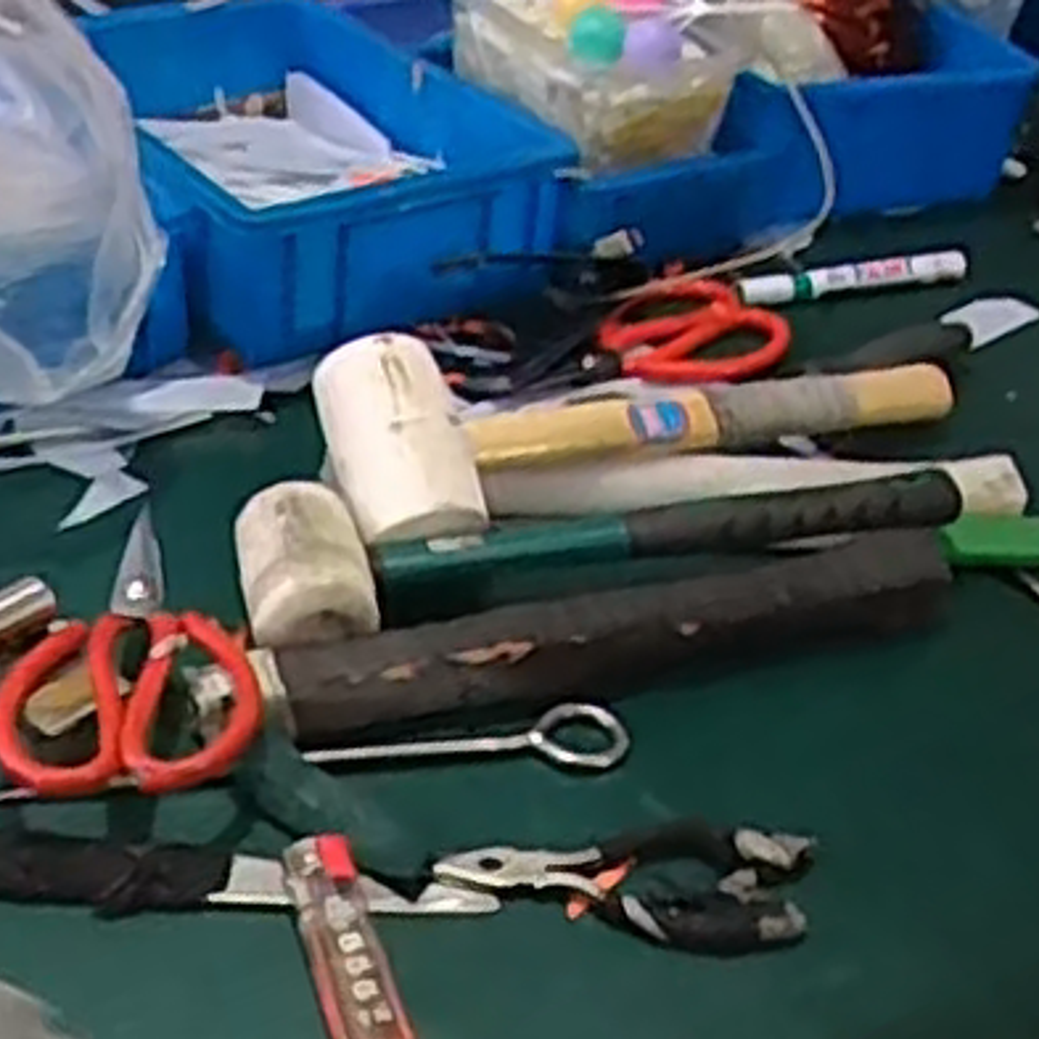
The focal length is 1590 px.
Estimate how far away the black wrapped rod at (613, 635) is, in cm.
59.9
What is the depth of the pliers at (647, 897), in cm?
51.6
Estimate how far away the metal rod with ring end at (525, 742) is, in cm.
57.0
